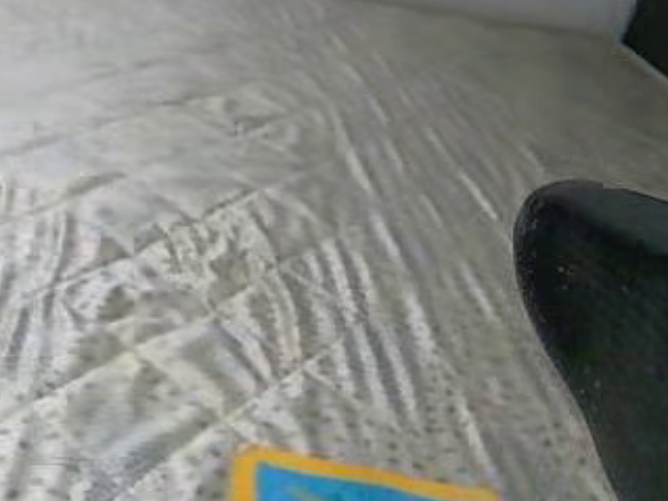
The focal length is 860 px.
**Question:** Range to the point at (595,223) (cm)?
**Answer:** About 9.2 cm

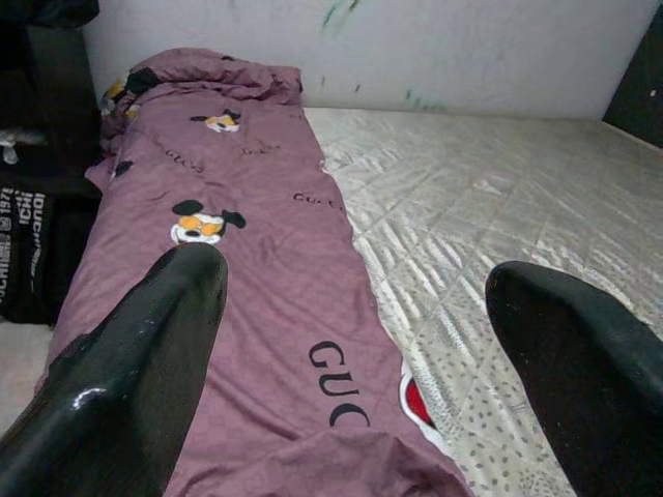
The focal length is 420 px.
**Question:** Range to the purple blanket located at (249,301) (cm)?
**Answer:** About 55.6 cm

